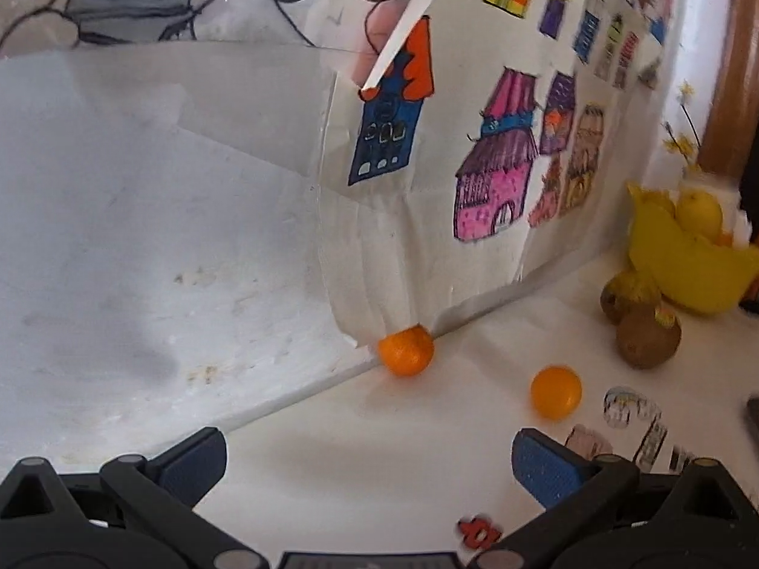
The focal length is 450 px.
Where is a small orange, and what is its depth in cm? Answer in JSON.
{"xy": [406, 352], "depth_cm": 25.2}
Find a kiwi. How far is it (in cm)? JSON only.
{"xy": [648, 333], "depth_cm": 30.3}
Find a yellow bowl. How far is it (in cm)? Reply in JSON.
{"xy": [705, 276], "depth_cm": 38.4}
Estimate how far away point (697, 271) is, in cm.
38.7
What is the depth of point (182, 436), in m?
0.196
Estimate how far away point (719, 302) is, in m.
0.402
